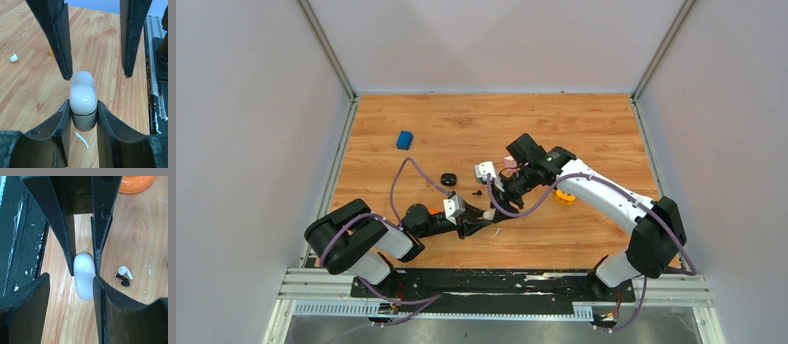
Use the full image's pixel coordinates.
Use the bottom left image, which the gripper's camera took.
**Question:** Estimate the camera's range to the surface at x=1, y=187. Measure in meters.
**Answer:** 0.333m.

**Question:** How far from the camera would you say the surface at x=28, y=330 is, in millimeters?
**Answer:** 83mm.

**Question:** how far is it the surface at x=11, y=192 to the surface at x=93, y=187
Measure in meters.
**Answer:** 0.296m.

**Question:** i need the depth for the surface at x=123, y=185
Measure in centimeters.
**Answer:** 27.9cm.

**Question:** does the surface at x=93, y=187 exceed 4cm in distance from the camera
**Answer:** Yes.

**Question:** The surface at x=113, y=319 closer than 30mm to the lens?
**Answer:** No.

